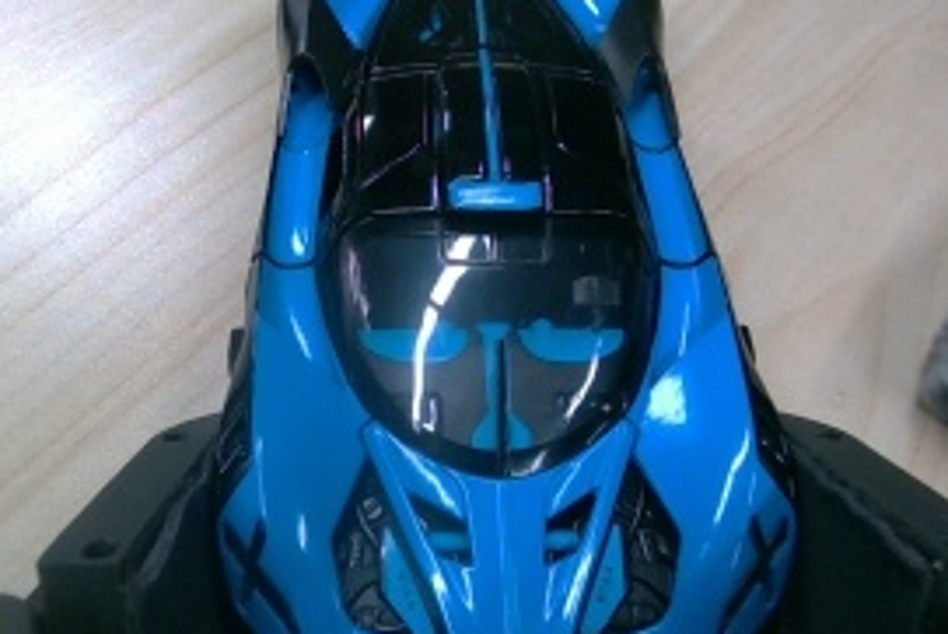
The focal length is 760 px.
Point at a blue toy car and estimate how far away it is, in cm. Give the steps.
Location: (505, 495)
Opposite edges: (232, 395), (764, 395)
Size in pixels = 764 - 232 = 532 px
Real size ≈ 5.7 cm
Distance from the camera = focal length × real size / size in pixels = 760 × 5.7 / 532 = 8.1 cm
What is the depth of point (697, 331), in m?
0.085
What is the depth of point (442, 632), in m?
0.072
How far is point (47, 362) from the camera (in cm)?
12.4
